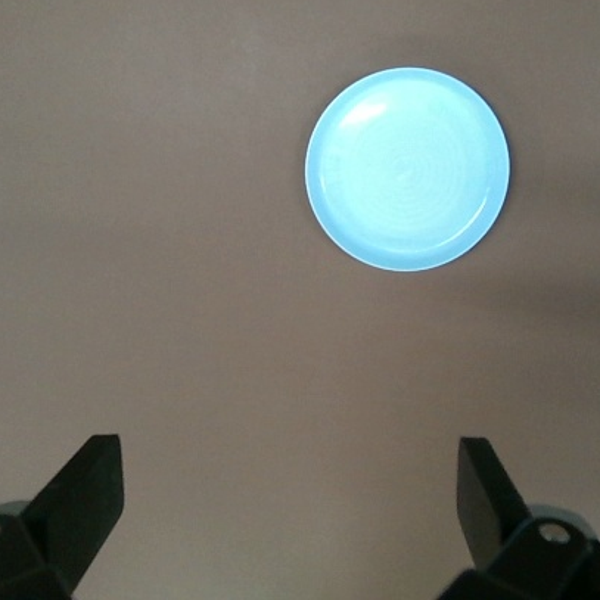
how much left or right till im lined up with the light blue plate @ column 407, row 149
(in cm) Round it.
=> 9 cm to the right
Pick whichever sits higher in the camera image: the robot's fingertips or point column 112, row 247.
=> point column 112, row 247
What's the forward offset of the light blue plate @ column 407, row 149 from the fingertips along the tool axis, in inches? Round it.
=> about 15 in
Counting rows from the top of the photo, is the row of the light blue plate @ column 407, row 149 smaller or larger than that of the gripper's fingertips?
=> smaller
